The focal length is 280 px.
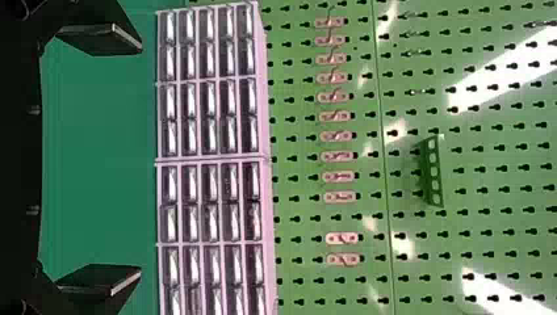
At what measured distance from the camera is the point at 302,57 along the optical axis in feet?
2.40

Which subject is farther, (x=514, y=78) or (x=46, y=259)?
(x=514, y=78)

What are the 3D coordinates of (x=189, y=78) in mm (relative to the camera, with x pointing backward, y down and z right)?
(-589, -171, -187)

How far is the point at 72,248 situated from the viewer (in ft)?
1.18

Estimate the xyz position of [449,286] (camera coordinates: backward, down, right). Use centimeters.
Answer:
(-65.5, 29.6, 39.7)

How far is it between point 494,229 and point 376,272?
0.964ft

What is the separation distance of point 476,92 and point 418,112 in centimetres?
14.7

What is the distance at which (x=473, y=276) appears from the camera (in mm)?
656

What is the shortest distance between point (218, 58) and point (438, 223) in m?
0.62

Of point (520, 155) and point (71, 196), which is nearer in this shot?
point (71, 196)

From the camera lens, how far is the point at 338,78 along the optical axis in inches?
28.28

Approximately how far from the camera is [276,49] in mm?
738

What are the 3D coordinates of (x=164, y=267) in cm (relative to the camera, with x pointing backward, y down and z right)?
(-55.8, 21.2, -22.7)

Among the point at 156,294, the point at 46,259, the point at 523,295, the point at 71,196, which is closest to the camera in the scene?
the point at 46,259

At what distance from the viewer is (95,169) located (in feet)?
1.33

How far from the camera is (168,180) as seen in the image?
1.881 feet

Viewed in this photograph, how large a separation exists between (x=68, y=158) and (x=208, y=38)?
359 mm

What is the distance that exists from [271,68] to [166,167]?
36.4 cm

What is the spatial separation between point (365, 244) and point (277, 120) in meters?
0.37

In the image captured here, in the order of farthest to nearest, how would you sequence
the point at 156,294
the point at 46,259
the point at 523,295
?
the point at 523,295, the point at 156,294, the point at 46,259

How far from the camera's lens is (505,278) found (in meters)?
0.65

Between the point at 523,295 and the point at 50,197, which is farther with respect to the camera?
the point at 523,295

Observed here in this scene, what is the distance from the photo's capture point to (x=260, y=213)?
554mm
